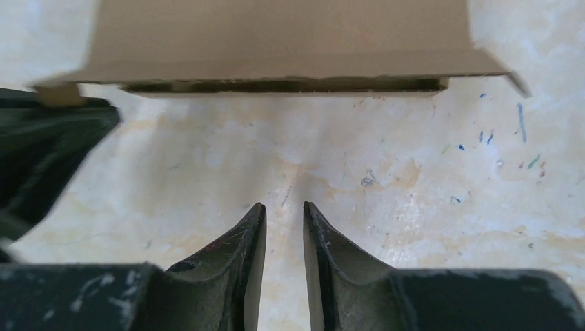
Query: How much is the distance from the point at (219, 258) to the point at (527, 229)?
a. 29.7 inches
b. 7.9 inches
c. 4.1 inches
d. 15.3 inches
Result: b
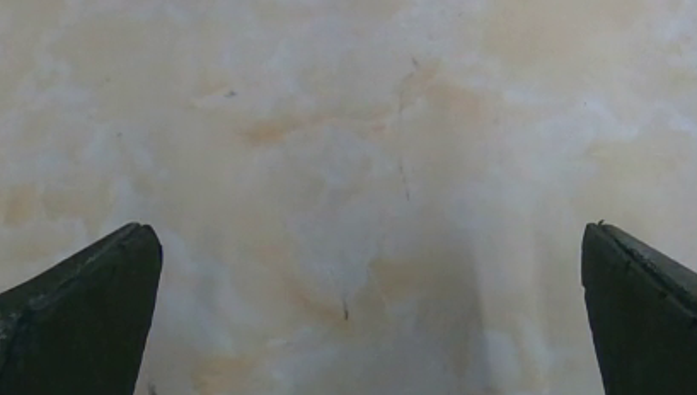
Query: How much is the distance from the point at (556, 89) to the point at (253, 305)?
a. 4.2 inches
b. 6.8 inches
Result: a
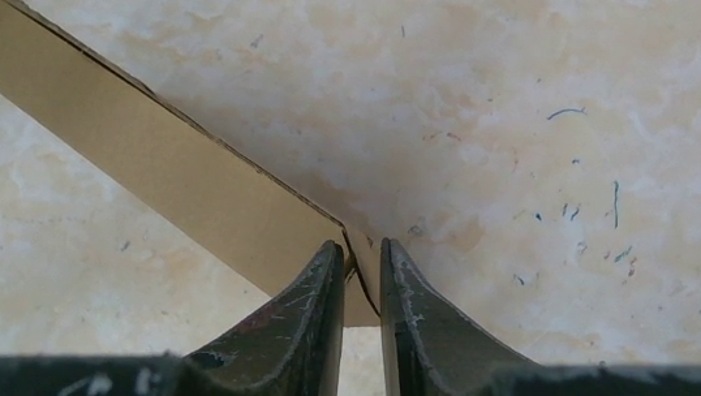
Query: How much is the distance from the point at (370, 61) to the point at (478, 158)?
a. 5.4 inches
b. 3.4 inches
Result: b
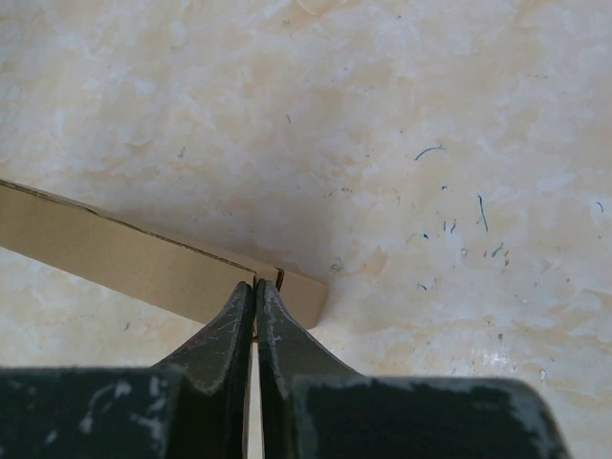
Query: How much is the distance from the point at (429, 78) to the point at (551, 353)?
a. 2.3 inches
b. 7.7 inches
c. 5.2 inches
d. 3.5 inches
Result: b
